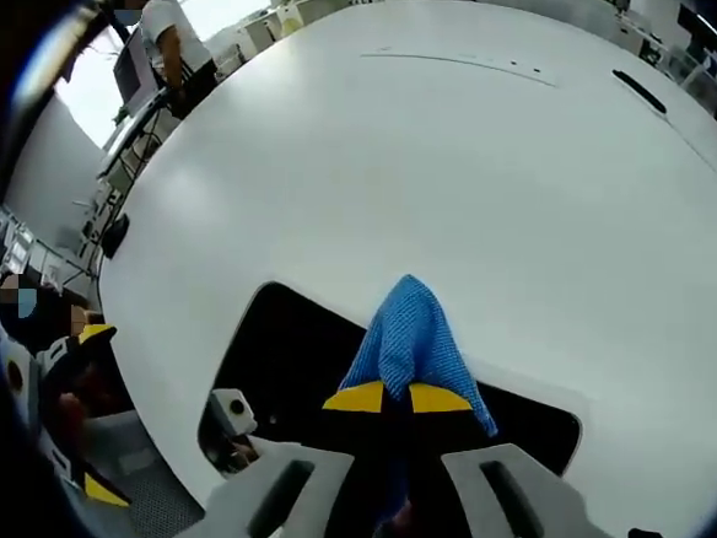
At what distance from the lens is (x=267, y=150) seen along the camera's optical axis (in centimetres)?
24.3

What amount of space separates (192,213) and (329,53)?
0.35m

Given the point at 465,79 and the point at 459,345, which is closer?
the point at 459,345

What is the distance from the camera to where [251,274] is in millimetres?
184

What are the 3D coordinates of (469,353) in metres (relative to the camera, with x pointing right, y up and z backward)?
(0.058, -0.045, -0.122)

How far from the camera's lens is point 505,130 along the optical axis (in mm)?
170

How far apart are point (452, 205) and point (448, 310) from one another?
0.07 metres

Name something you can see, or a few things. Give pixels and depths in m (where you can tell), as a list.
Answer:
- mirror [282,356]
- blue cloth [405,334]: 0.107 m

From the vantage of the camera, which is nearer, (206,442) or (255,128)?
(206,442)

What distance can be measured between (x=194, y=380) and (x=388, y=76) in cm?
36.9

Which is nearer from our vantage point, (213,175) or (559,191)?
(559,191)

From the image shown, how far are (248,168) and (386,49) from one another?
275 mm

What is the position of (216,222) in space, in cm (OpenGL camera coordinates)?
(-14.0, 4.4, -22.3)

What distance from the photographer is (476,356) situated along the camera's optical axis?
121 millimetres

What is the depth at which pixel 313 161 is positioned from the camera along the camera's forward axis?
0.693 feet

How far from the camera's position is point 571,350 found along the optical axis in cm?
10.3

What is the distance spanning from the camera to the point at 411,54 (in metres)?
0.26

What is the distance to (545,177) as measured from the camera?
14.5cm
